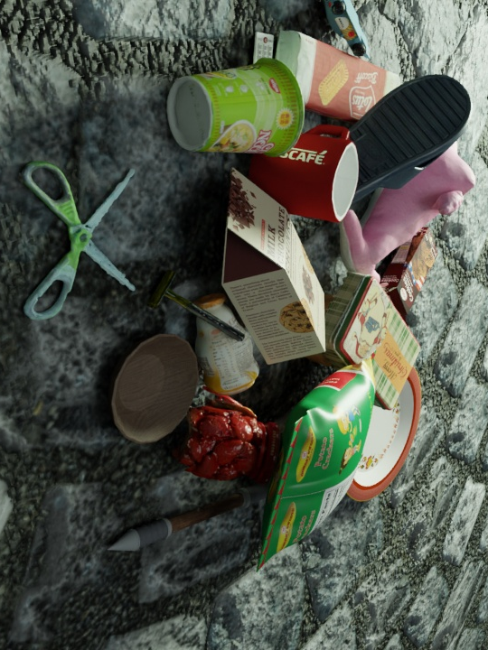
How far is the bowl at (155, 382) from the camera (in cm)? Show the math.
Edges: (156, 335), (156, 441)
Actual size ≈ 11.0 cm
Size in pixels = 441 - 335 = 106 px
Focal length ≈ 830 px
Distance from the camera = focal length * actual size / size in pixels = 830 * 11.0 / 106 = 86.1 cm
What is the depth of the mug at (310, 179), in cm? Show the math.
Edges: (248, 174), (358, 174)
Actual size ≈ 12.2 cm
Size in pixels = 358 - 248 = 110 px
Distance from the camera = focal length * actual size / size in pixels = 830 * 12.2 / 110 = 92.1 cm
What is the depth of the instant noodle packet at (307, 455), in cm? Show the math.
Edges: (362, 365), (259, 568)
Actual size ≈ 27.3 cm
Size in pixels = sqrt((362 - 259)^2 + (568 - 365)^2) = 228 px
Distance from the camera = focal length * actual size / size in pixels = 830 * 27.3 / 228 = 99.4 cm
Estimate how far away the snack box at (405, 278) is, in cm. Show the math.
Edges: (428, 228), (391, 301)
Actual size ≈ 11.9 cm
Size in pixels = sqrt((428 - 391)^2 + (301 - 228)^2) = 82 px
Distance from the camera = focal length * actual size / size in pixels = 830 * 11.9 / 82 = 120.5 cm
